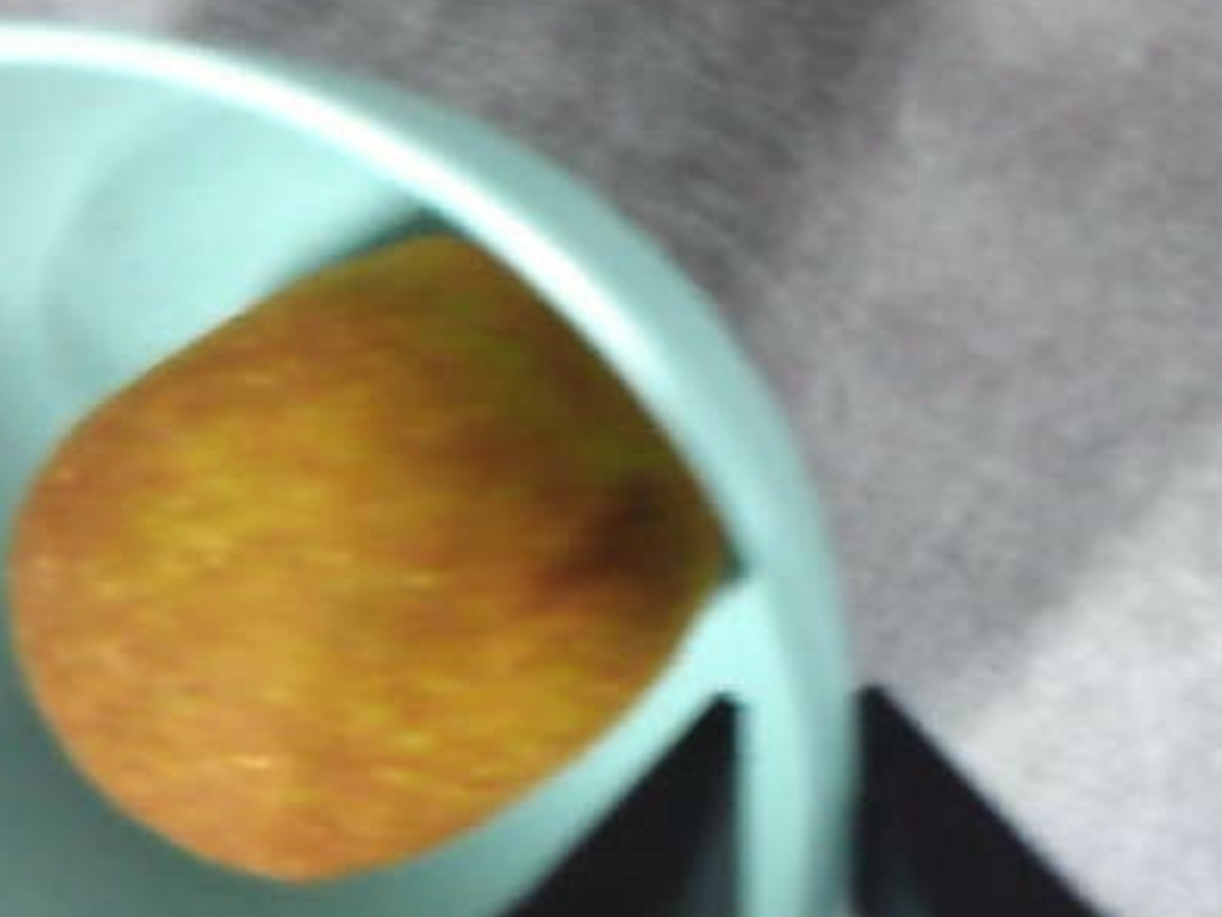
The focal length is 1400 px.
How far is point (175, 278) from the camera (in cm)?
14.9
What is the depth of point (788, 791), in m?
0.141
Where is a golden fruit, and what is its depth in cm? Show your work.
Position in the image: (349, 561)
Edges: (190, 342), (508, 802)
Apparent span = sqrt((508 - 190)**2 + (802 - 342)**2) = 559 px
Real span ~ 5.1 cm
Distance = focal length * real span / apparent span = 1400 * 5.1 / 559 = 12.8 cm
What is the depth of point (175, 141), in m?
0.139
